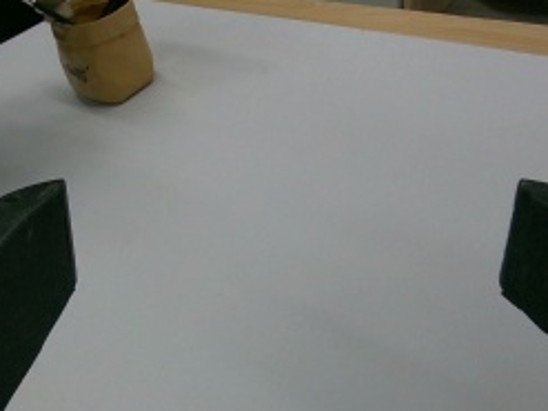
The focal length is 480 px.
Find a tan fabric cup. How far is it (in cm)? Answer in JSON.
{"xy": [105, 52], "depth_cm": 40.0}
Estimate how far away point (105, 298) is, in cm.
26.6
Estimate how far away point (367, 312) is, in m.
0.234
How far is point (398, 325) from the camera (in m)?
0.226
